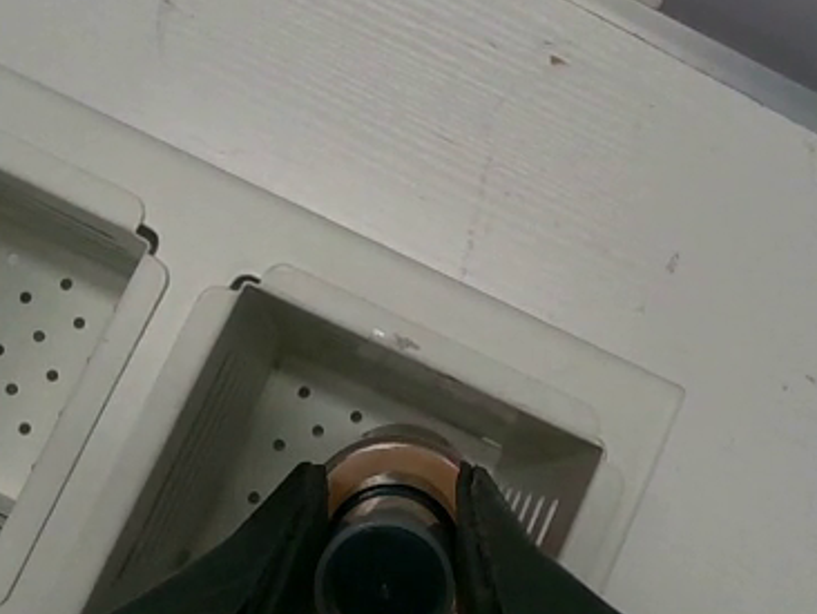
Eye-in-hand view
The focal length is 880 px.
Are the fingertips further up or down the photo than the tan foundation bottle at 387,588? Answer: Up.
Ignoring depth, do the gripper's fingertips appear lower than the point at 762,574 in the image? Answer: No.
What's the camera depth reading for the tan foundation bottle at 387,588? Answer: 0.120 metres.
